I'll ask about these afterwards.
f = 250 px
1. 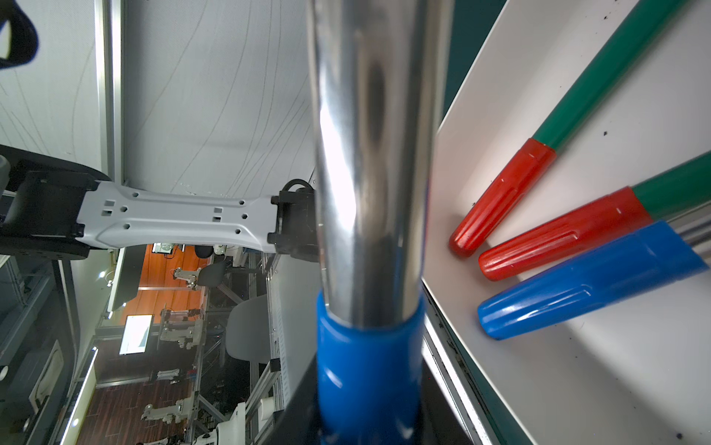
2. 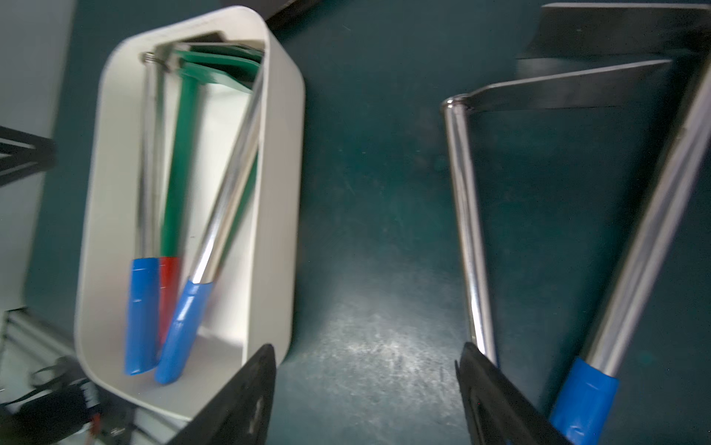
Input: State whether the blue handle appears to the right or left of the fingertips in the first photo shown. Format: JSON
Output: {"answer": "right"}
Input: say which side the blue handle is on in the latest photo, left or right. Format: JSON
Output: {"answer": "left"}
